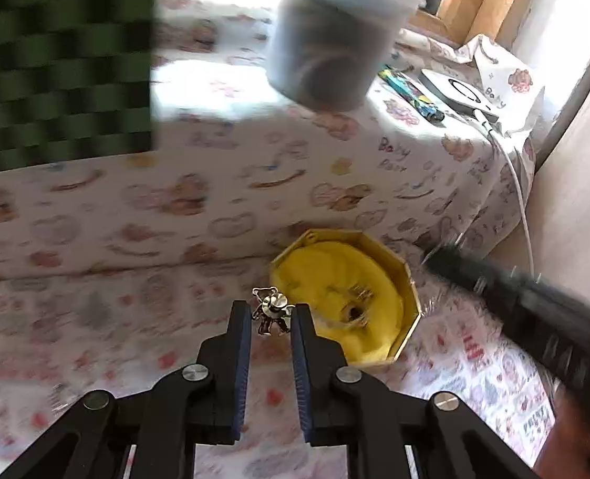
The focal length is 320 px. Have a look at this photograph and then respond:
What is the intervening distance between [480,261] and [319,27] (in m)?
0.153

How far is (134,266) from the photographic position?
24.5 cm

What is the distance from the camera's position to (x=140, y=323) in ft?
0.731

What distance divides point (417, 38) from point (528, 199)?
0.779 ft

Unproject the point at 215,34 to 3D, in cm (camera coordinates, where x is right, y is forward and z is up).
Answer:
(-5.9, 21.1, 16.2)

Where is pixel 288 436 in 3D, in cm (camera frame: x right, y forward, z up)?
(-0.2, 20.2, -14.2)

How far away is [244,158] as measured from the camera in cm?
19.0

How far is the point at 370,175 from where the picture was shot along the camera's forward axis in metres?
0.237

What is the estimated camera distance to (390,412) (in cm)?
6.7

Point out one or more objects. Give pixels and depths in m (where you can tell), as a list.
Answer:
- dark cup (332, 46): 0.165 m
- gold octagonal box (404, 298): 0.264 m
- small bear charm (269, 309)

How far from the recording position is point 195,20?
197mm

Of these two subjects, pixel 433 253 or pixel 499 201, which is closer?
pixel 433 253

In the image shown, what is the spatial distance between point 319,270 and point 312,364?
0.186 meters

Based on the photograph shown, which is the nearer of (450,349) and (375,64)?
(375,64)

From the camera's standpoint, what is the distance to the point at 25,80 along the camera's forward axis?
0.261 feet

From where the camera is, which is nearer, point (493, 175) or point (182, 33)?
point (182, 33)

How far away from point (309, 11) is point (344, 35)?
0.082 feet

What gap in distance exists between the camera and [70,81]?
0.091 meters
